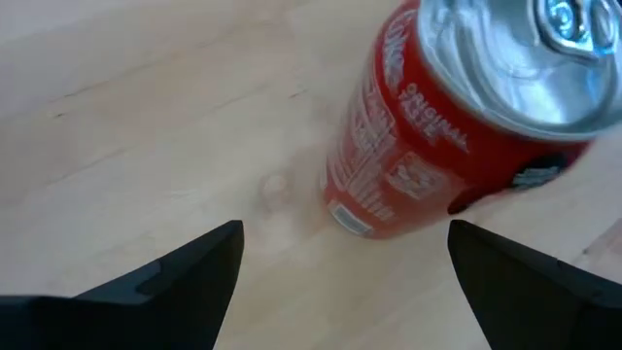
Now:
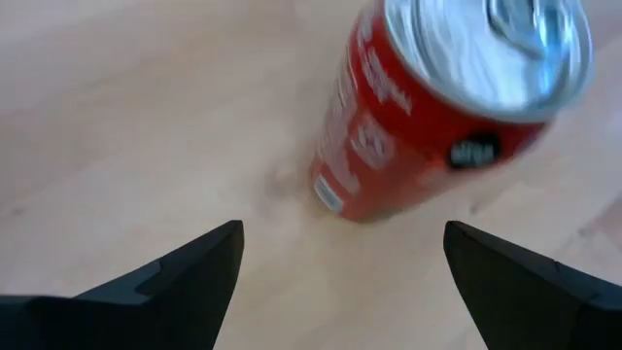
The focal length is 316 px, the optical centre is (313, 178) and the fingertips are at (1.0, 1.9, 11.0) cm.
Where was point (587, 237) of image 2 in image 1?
[592, 256]
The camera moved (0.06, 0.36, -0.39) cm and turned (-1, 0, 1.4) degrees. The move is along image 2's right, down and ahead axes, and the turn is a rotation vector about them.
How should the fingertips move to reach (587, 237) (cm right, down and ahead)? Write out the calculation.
In image 1: (592, 256)
Lens distortion: small
Corrected for the turn = (592, 256) rotated by (1, 0, -1.4) degrees = (593, 243)
Parallax in x = 593 - 587 = 6 px, too small to triangulate
Estimated depth ≈ 20.7 cm
Right of the camera ≈ 18.2 cm
Down from the camera ≈ 4.0 cm
Offset = (right, down, depth) - fingertips = (18.2, 4.0, 20.7) - (1.0, 1.9, 11.0) = (17.2, 2.1, 9.7) cm
Would the fingertips close on that exact spot? no
